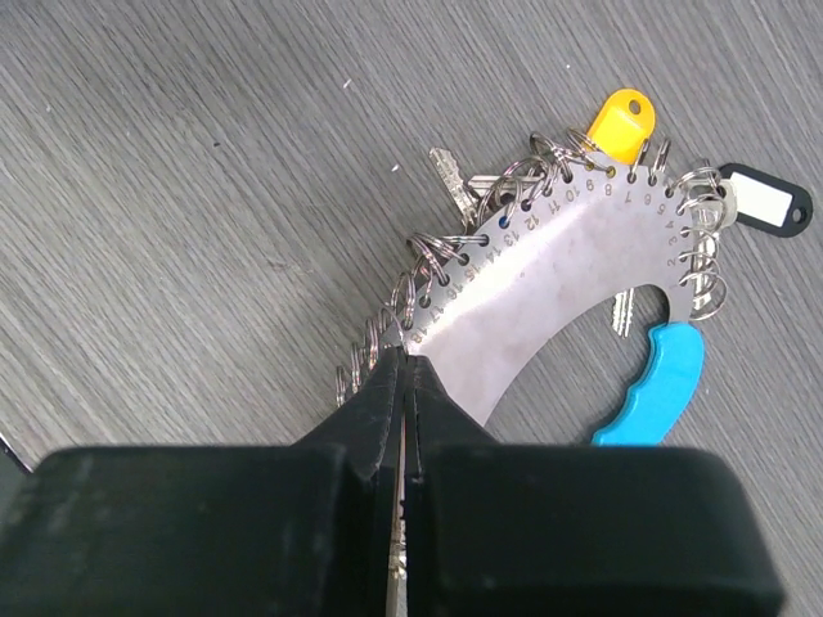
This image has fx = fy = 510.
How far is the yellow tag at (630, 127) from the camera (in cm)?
20.2
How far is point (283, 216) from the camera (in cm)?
18.3
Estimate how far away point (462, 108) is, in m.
0.188
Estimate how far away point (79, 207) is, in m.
0.173
